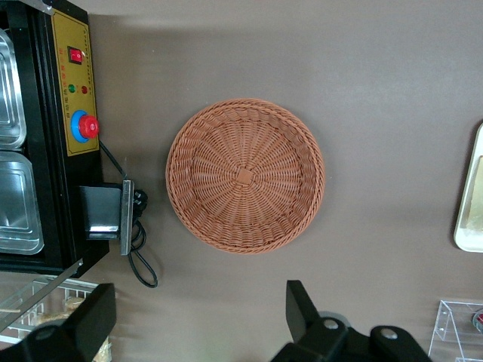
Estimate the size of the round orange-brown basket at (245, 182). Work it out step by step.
Real span: about 28.9 cm
Opposite edges: (166, 176), (324, 176)
Span in the image = 324 - 166 = 158 px
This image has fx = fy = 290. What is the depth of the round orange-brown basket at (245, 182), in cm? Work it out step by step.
Depth = focal length * real span / span in the image = 290 * 28.9 / 158 = 53.0 cm
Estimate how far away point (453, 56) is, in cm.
50.5
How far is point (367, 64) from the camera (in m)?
0.521
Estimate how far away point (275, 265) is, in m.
0.635
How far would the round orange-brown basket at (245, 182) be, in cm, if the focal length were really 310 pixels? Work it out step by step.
Depth = focal length * real span / span in the image = 310 * 28.9 / 158 = 56.7 cm
